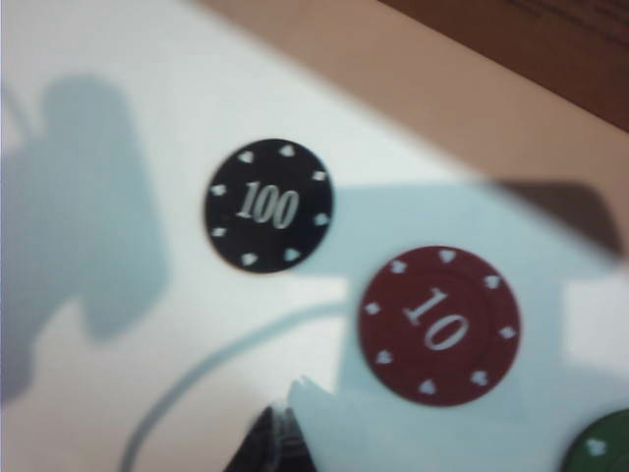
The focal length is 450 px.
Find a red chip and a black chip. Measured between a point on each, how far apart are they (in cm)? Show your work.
Red chip: at (439, 333), depth ≈ 11.0 cm
Black chip: at (269, 194), depth ≈ 12.6 cm
Difference across the image ≈ 5.7 cm
Depth difference = 12.6 - 11.0 = 1.6 cm
Distance = sqrt(difference across the image^2 + depth difference^2) = sqrt(5.7^2 + 1.6^2) = 5.9 cm
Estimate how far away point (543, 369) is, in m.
0.10
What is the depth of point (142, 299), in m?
0.13
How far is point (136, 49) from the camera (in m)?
0.15
